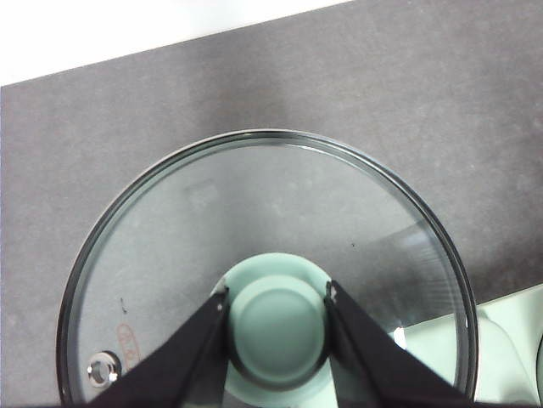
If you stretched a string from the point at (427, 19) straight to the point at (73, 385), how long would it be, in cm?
51.6

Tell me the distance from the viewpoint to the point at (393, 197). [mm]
161

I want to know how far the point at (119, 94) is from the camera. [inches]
17.4

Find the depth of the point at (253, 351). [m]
0.102

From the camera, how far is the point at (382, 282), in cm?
38.0

